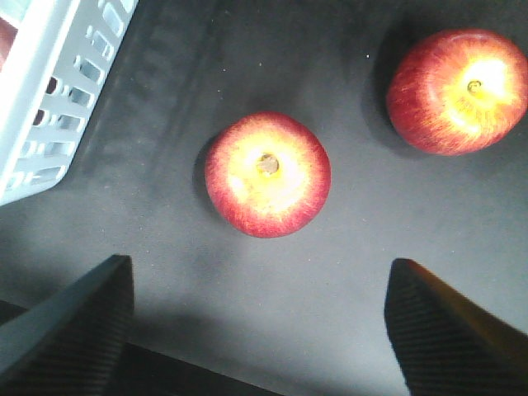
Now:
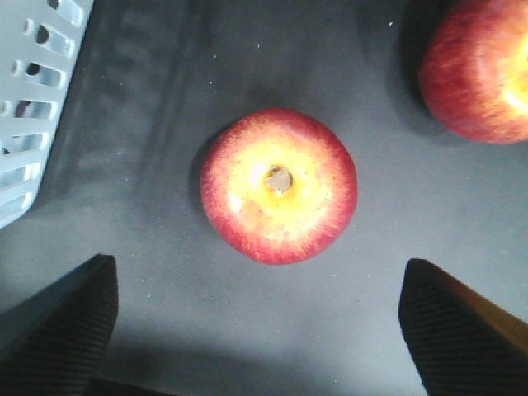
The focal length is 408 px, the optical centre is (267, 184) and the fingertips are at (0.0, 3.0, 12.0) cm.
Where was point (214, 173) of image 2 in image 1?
[217, 156]
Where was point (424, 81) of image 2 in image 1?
[389, 101]
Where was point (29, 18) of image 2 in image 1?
[90, 25]
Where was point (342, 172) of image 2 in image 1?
[318, 163]
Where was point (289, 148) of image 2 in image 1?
[278, 140]
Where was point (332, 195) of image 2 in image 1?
[308, 179]
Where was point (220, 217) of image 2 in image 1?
[220, 191]
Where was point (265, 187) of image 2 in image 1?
[257, 169]
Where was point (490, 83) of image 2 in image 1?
[435, 103]
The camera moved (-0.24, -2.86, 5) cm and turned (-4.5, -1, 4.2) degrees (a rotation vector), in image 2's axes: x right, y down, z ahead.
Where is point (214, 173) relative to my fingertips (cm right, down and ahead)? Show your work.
Match in image 1: (217, 156)
Lens distortion: small
Without the rotation = (217, 156) rotated by (4.5, 1, -4.2) degrees = (221, 127)
Disparity in y = 127 - 173 = -46 px
Pixels from centre = 127 - 184 = -57 px
Depth = (focal length * move down - pixels from centre * move ahead) / disparity = (408 * (-2.86) - (-57) * 5) / (-46) = (-1166.88 - (-285)) / (-46) = -881.88 / (-46) = 19.2 cm
Right of the camera = (x - centre x) * depth / focal length = (214 - 267) * 19.2 / 408 = -2.5 cm
Down from the camera = (y - centre y) * depth / focal length = (173 - 184) * 19.2 / 408 = -0.5 cm
Offset = (right, down, depth) - fingertips = (-2.5, -0.5, 19.2) - (0.0, 3.0, 12.0) = (-2.5, -3.5, 7.2) cm
Would closing now pinch that exact spot? no
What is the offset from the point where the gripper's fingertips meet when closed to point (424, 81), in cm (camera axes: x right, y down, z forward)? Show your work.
Match in image 1: (389, 101)
Lens distortion: small
Without the rotation = (389, 101) rotated by (4.5, 1, -4.2) degrees = (392, 57)
Disparity in x = 392 - 424 = -32 px
Pixels from centre = 392 - 267 = 125 px
Depth = (focal length * move right - pixels from centre * move ahead) / disparity = (408 * (-0.24) - 125 * 5) / (-32) = (-97.92 - 625) / (-32) = -722.92 / (-32) = 22.6 cm
Right of the camera = (x - centre x) * depth / focal length = (424 - 267) * 22.6 / 408 = 8.7 cm
Down from the camera = (y - centre y) * depth / focal length = (81 - 184) * 22.6 / 408 = -5.7 cm
Offset = (right, down, depth) - fingertips = (8.7, -5.7, 22.6) - (0.0, 3.0, 12.0) = (8.7, -8.7, 10.6) cm
Would closing now pinch that exact spot? no
